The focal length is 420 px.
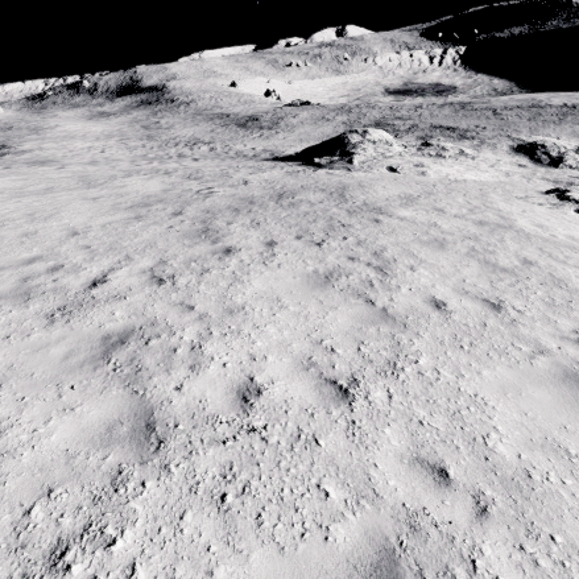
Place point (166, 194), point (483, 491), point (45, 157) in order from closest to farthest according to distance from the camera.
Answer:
point (483, 491) < point (166, 194) < point (45, 157)

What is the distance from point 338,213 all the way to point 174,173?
12.9 meters

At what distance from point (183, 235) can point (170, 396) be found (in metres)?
6.58

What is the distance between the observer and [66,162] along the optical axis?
99.2ft

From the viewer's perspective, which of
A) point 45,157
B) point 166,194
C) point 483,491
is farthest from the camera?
point 45,157

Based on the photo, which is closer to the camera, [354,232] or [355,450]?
[355,450]

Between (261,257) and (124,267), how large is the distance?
9.19ft

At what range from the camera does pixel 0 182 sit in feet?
56.2

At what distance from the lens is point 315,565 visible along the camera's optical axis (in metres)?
2.93

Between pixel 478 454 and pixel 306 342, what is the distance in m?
2.43

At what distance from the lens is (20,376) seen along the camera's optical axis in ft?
14.5

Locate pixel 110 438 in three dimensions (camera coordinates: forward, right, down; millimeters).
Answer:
(3748, -1707, 1416)

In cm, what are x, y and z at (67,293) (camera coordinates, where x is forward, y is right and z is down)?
(666, -368, 7)

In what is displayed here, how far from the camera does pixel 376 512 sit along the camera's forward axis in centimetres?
342

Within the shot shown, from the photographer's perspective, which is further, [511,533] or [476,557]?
[511,533]

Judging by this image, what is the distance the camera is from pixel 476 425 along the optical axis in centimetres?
462

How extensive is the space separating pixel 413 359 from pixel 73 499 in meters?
4.31

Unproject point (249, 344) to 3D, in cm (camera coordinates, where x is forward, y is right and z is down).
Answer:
(557, -55, 75)

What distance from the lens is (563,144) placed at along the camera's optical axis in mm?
32434

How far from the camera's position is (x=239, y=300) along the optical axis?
685 centimetres

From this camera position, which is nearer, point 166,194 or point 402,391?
point 402,391

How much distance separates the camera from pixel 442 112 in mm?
58243

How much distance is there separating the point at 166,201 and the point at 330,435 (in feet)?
40.2
